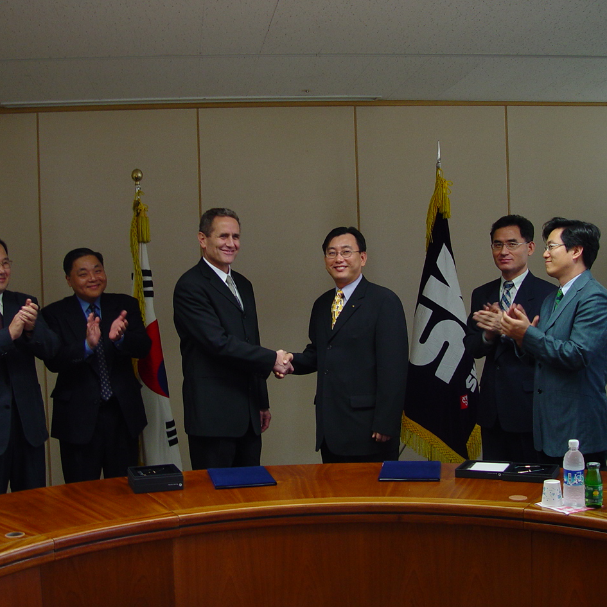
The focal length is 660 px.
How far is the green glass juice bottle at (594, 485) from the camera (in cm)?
180.8
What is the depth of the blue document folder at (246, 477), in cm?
216.2
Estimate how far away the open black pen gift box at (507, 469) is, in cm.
213.5
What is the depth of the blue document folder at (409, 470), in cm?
219.7
